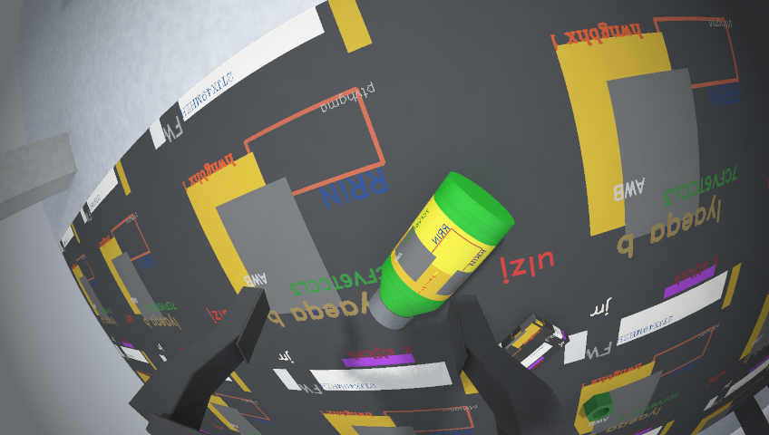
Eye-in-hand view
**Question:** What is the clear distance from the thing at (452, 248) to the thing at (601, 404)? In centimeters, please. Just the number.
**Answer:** 23.3

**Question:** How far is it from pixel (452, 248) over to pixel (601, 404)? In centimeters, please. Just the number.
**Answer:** 26.9

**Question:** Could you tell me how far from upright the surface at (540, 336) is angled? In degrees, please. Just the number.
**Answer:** 90

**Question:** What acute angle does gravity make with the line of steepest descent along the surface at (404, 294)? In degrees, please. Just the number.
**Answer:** 76

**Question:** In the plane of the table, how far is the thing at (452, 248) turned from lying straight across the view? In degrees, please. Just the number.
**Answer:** 59

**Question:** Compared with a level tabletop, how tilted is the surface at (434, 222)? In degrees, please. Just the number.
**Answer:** 46

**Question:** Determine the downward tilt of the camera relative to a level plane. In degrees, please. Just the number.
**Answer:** 65

